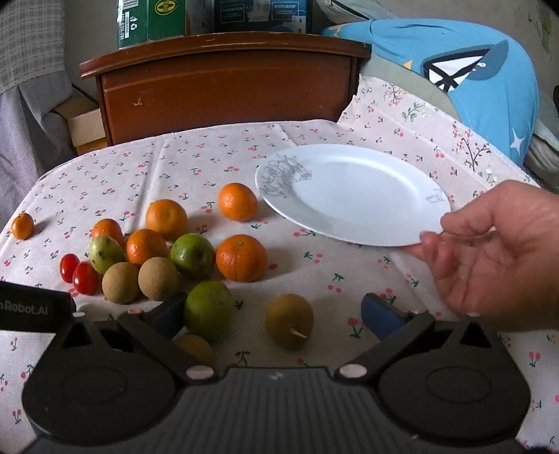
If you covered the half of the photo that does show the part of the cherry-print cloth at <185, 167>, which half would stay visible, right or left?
right

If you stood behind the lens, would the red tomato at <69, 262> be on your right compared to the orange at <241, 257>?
no

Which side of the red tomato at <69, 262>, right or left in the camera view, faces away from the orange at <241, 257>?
left

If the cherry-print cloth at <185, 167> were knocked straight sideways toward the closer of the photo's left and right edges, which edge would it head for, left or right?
left

